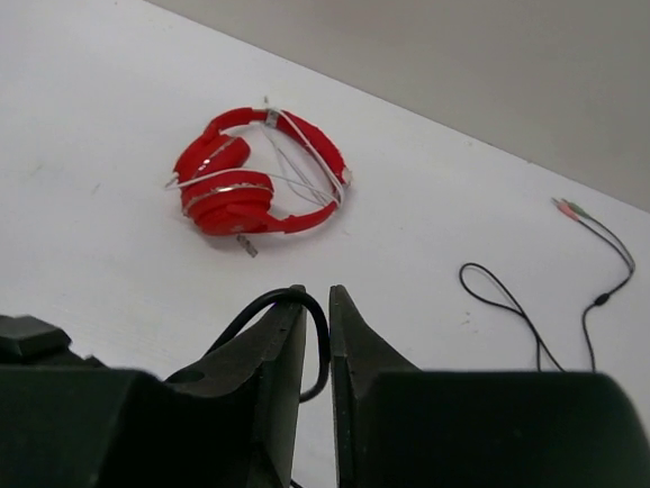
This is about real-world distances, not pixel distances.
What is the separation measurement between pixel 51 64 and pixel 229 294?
37.8 cm

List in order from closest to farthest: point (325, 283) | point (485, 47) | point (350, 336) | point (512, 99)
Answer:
1. point (350, 336)
2. point (325, 283)
3. point (485, 47)
4. point (512, 99)

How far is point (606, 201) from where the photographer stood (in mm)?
643

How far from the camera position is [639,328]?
21.38 inches

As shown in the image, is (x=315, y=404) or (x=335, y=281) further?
(x=335, y=281)

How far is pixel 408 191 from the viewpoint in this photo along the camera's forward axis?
1.872ft

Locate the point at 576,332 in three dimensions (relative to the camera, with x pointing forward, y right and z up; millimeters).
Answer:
(520, 301, -106)

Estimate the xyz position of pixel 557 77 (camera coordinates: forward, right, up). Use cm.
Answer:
(53.1, 28.6, 20.6)

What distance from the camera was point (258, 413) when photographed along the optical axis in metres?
0.068

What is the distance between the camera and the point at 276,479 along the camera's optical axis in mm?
88

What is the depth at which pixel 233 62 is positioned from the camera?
618 millimetres

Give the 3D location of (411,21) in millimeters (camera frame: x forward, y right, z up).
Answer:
(536, 106, 274)

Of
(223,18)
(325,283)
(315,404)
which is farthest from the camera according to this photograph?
(223,18)

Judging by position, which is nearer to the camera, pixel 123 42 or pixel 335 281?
pixel 335 281

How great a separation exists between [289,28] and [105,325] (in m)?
0.445

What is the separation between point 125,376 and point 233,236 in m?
0.458

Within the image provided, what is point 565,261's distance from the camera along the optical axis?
57.0 cm

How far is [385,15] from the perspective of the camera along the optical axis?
0.541m

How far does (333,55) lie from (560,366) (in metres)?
0.492

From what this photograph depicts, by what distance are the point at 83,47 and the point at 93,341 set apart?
397 mm

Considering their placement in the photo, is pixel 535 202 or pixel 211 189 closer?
pixel 211 189

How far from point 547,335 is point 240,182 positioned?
0.388m

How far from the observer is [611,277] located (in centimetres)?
57.4
